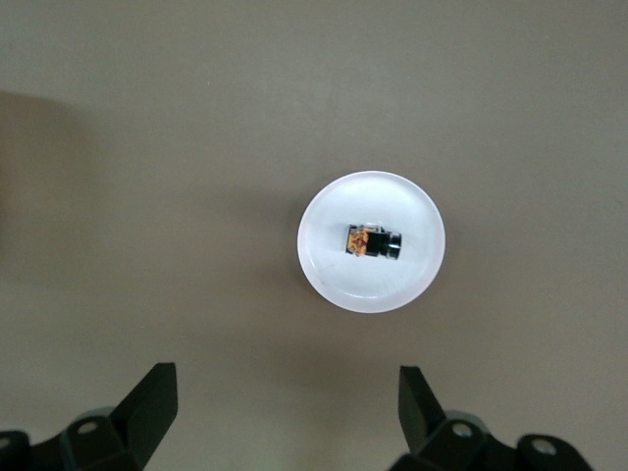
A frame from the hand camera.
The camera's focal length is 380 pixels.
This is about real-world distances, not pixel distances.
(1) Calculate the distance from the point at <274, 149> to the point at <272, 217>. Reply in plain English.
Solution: Somewhere around 8.6 cm.
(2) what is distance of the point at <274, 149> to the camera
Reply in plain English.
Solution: It's roughly 47.6 cm from the lens.
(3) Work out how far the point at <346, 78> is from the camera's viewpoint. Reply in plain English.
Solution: Around 45.2 cm.
